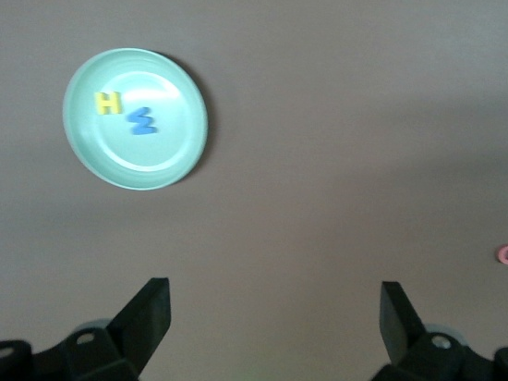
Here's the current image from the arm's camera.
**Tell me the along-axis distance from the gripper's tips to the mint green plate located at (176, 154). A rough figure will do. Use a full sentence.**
The approach-axis offset between the TCP and the mint green plate located at (176, 154) is 0.37 m.

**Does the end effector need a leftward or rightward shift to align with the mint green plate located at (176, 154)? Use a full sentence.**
To reach the mint green plate located at (176, 154), the hand has to go left.

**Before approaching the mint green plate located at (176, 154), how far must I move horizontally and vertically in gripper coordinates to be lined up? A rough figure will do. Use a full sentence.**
Aligning the claw with the mint green plate located at (176, 154) in gripper coordinates takes 0.17 m to the left and 0.04 m up.

